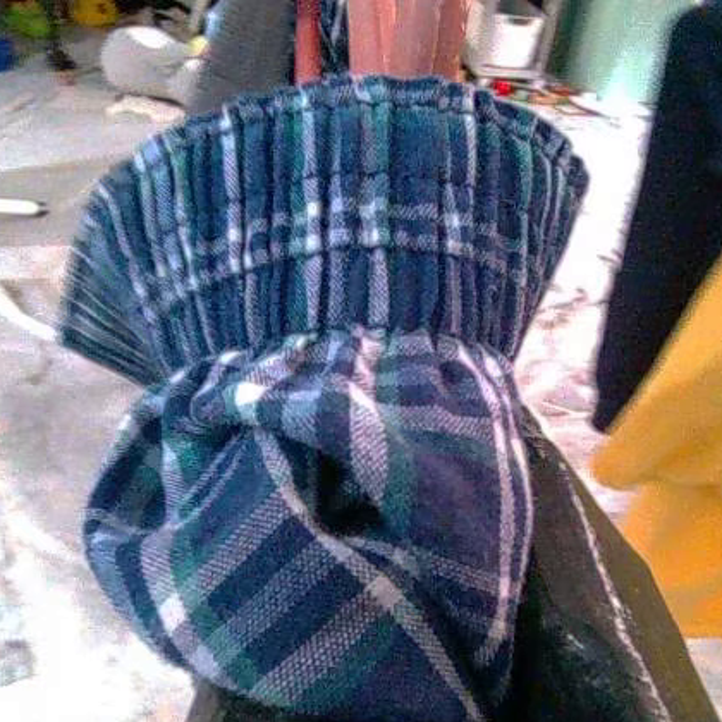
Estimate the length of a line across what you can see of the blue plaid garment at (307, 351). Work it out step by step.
Actual size ≈ 6.3 cm
Endpoints: (254, 698), (350, 79)
Apparent size = √((350 − 254)² + (698 − 79)²) = 626 px
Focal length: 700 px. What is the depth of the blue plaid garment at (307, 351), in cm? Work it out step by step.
Depth = focal length × actual size ÷ apparent size = 700 × 6.3 ÷ 626 = 7.0 cm
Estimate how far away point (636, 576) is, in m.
0.063
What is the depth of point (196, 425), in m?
0.069
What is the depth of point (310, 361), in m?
0.070
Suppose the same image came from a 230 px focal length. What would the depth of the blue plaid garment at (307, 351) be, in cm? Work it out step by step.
Depth = focal length × actual size ÷ apparent size = 230 × 6.3 ÷ 626 = 2.3 cm
